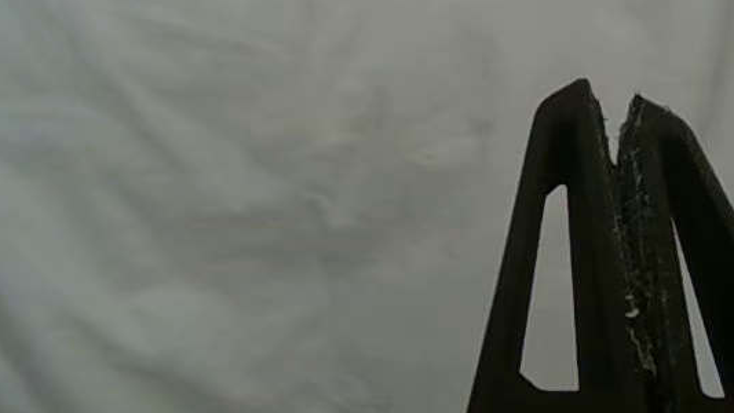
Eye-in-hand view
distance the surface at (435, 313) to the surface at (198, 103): 4.6 in
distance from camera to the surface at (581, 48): 12.0 in
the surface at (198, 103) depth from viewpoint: 13.7 in
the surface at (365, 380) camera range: 13.7 in
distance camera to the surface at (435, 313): 13.2 in
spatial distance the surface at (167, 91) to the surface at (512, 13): 5.2 in
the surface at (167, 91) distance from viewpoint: 13.8 in
